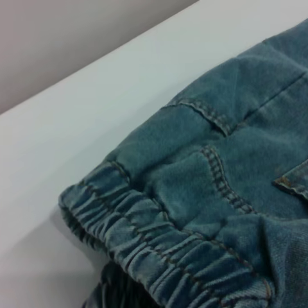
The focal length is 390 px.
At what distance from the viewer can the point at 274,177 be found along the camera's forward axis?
0.264 meters

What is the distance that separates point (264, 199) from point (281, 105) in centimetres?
8.7

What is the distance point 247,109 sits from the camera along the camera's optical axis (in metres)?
0.294

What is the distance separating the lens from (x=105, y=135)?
29.5 cm

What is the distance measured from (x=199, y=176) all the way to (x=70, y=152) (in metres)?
0.098

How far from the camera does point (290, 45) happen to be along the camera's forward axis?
0.354 metres

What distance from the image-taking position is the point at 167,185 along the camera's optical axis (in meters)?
0.232

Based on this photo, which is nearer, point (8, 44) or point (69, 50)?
point (8, 44)

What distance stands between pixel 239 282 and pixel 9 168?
0.169 metres

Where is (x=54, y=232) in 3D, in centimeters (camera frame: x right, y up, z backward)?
(-6.2, -4.9, -24.4)

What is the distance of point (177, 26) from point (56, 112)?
15.8 cm

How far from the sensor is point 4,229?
0.241 meters

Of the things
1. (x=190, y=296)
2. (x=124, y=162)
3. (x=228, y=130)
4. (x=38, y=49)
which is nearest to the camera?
(x=190, y=296)

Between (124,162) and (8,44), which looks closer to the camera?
(124,162)

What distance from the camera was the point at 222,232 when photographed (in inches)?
8.61

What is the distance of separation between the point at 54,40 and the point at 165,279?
0.734 feet

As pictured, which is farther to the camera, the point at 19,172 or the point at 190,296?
the point at 19,172

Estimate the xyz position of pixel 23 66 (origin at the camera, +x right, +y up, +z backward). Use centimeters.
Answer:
(-10.7, 7.2, -31.7)

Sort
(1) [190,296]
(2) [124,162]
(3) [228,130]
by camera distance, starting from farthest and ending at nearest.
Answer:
(3) [228,130] > (2) [124,162] > (1) [190,296]

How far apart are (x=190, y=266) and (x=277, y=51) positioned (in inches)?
8.66

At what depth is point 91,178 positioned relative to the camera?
0.221 meters

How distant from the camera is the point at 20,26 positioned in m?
0.292

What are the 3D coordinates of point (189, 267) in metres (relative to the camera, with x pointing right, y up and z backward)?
(0.018, -0.057, -0.197)
